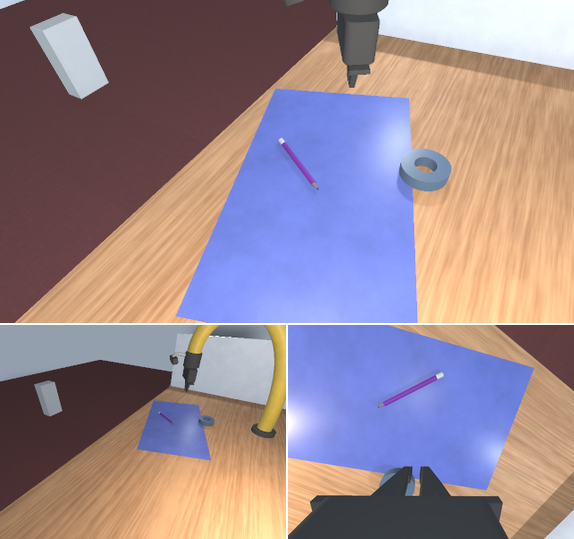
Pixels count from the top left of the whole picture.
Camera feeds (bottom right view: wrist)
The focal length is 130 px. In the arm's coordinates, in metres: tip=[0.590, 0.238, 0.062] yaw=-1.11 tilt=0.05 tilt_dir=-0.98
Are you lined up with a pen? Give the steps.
Pen: pixel (412, 389)
Where the gripper would land: (419, 432)
Offset right in the image ≈ -0.011 m
Offset up in the image ≈ 0.078 m
Image right, in the arm's axes = (cos(yaw), sin(yaw)) = (cos(-1.11), sin(-1.11)) = (0.445, -0.896)
Image up, in the arm's axes = (-sin(yaw), cos(yaw)) = (0.896, 0.445)
Move = offset right × image right + offset up × image up = -0.011 × (0.445, -0.896) + 0.078 × (0.896, 0.445) = (0.065, 0.045) m
New position = tip + move = (0.590, 0.238) + (0.065, 0.045) = (0.655, 0.283) m
Length of the move = √(0.065² + 0.045²) = 0.079 m
Lined up (within 0.02 m)? 0.079 ≥ 0.02, so no
